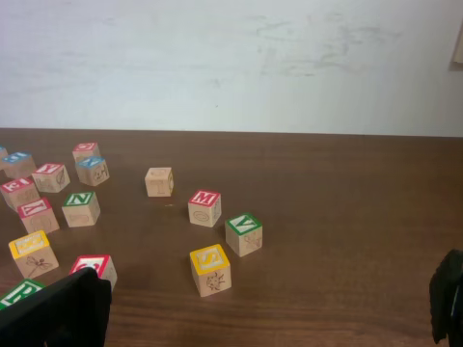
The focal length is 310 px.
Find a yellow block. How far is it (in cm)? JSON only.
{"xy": [26, 245], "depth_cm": 30.3}
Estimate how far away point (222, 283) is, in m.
0.291
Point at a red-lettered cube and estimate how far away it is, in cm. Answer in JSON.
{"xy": [51, 178], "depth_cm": 42.4}
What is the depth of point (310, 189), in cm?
45.0
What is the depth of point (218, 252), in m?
0.297
